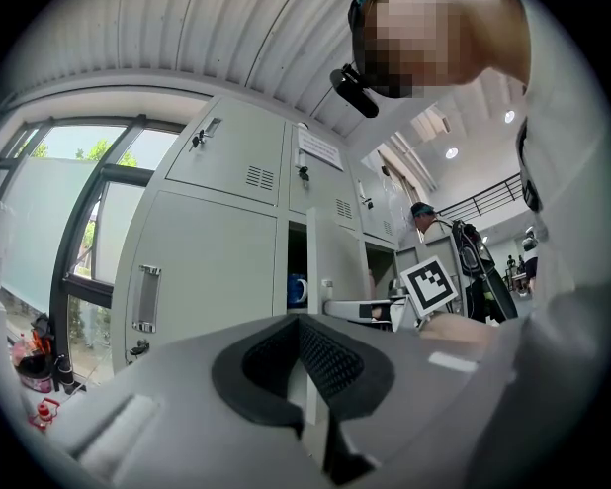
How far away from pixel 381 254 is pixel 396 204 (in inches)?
16.33

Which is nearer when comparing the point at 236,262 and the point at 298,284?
the point at 236,262

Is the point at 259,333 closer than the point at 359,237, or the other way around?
the point at 259,333

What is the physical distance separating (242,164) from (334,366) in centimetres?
41.4

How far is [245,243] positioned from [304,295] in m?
0.200

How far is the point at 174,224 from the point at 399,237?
91.7cm

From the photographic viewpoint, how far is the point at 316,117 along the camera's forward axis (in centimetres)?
135.0

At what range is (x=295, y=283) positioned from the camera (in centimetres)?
39.8

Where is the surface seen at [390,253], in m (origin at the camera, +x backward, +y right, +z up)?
(-0.678, 0.413, -0.047)

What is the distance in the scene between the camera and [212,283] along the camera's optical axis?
0.756 ft

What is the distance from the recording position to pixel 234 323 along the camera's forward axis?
23.1cm

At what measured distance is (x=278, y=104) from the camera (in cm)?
112.4

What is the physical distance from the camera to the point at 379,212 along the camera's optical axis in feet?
2.105

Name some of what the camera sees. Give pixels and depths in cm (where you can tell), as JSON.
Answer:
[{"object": "ajar door", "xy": [337, 268]}, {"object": "blue mug", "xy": [296, 287], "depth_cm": 39.4}]

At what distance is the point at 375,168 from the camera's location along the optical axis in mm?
2169

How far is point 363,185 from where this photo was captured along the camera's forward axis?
2.089 ft

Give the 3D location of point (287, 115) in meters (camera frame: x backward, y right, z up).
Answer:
(-1.153, -0.166, 1.237)
